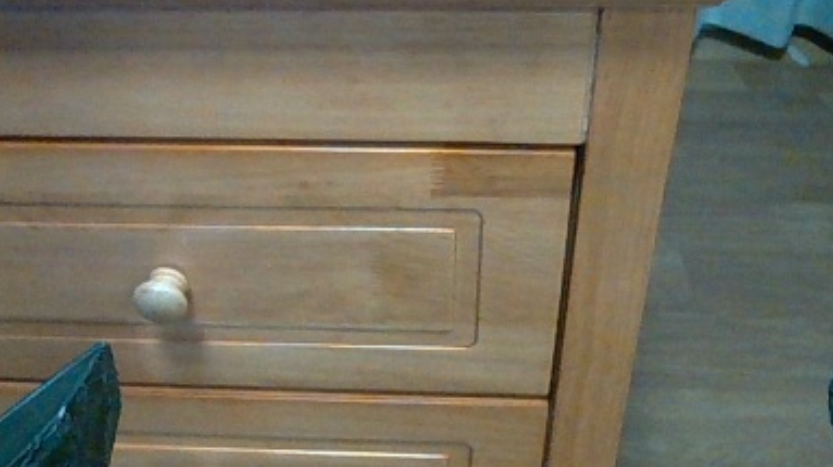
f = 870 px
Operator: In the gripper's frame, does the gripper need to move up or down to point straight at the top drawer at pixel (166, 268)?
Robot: It's down.
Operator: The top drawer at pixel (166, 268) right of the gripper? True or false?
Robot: false
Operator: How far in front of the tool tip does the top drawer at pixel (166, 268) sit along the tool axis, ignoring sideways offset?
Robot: Looks like 25.3 centimetres.
